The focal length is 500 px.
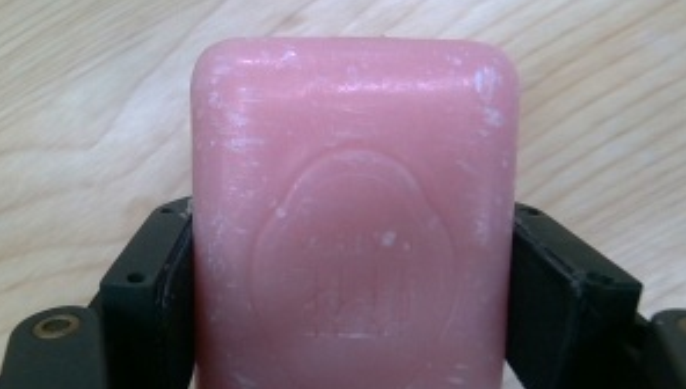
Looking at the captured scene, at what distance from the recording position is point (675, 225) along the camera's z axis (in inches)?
4.99

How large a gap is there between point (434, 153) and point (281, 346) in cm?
3.5

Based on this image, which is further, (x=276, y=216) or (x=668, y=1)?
(x=668, y=1)

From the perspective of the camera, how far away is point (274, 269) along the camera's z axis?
6.9cm

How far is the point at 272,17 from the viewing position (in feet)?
0.40

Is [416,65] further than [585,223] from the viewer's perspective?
No

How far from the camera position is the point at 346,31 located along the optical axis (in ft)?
0.40

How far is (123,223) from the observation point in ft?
0.41

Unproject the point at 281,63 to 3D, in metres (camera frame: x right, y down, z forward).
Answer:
(-0.008, -0.018, 0.069)

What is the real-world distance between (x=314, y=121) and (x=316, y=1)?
64mm

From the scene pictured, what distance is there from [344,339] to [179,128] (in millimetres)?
76

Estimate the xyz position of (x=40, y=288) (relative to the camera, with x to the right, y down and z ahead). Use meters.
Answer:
(-0.081, 0.025, 0.125)

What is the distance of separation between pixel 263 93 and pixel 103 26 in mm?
77

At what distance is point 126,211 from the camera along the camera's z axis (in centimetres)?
12.5

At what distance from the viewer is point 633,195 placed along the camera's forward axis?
0.13 m

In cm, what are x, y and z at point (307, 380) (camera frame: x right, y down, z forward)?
(-0.5, 2.7, 7.1)

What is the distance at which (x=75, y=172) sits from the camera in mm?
123

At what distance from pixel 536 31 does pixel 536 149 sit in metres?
0.03

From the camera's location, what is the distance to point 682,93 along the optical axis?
12.5 cm

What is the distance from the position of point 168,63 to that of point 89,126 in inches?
1.02

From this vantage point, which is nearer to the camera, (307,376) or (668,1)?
(307,376)
